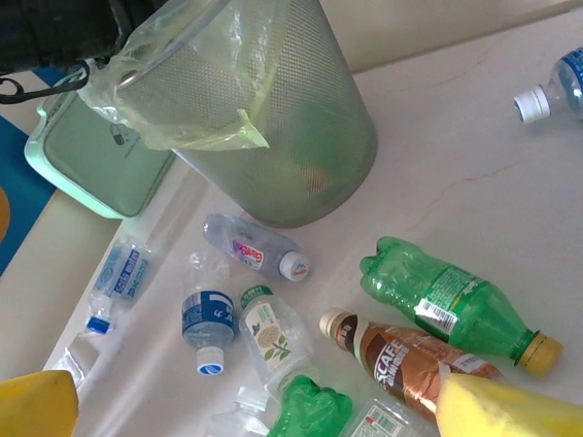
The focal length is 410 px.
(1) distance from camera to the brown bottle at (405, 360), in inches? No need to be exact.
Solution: 12 in
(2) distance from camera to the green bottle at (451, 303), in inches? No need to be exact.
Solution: 12 in
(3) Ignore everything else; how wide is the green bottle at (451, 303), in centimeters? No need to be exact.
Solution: 6 cm
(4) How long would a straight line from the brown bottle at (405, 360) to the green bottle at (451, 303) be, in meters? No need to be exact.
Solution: 0.06 m
